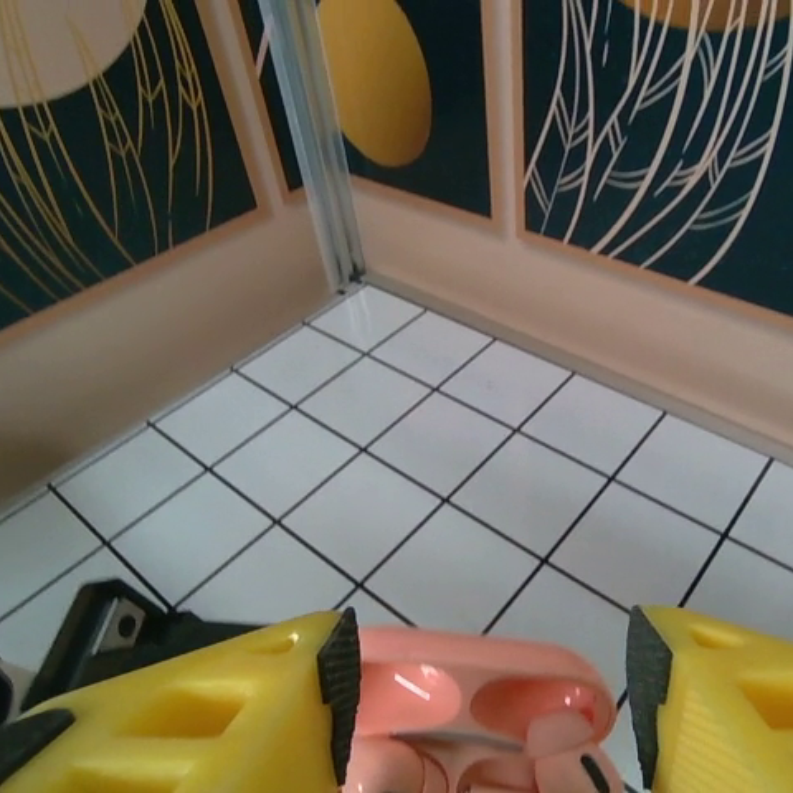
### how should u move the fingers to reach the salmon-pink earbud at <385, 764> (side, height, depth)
0.8 in to the left, 2.0 in down and 0.6 in forward

